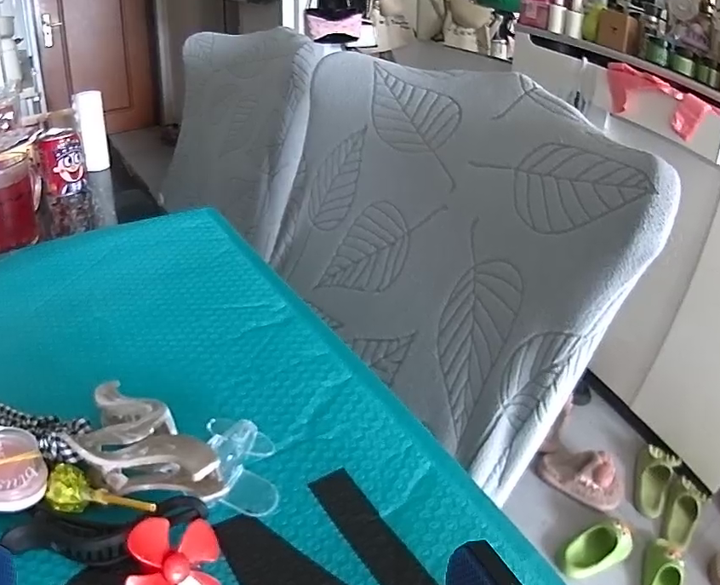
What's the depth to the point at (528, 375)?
43.5 centimetres.
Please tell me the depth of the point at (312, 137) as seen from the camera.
61.8 centimetres.
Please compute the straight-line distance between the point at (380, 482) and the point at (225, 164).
75.0 centimetres.
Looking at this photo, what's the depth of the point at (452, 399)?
47.9 centimetres.
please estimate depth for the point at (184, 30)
315.5 centimetres.
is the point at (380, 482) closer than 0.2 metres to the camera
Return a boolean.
False
